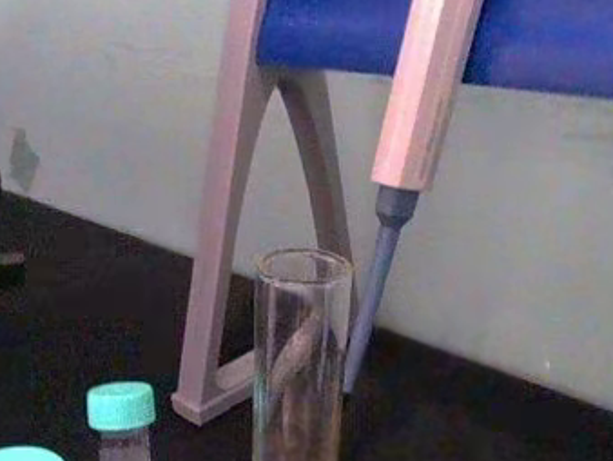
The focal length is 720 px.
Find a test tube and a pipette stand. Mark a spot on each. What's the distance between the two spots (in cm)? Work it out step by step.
Test tube: pixel (285, 385), depth ≈ 12.3 cm
Pipette stand: pixel (213, 387), depth ≈ 42.6 cm
Difference in the image plane ≈ 5.2 cm
Depth difference = 42.6 - 12.3 = 30.3 cm
Total distance = √(difference in the image plane² + depth difference²) = √(5.2² + 30.3²) = 30.7 cm
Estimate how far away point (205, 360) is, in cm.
41.2
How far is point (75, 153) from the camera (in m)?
0.749
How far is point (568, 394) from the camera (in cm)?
44.1
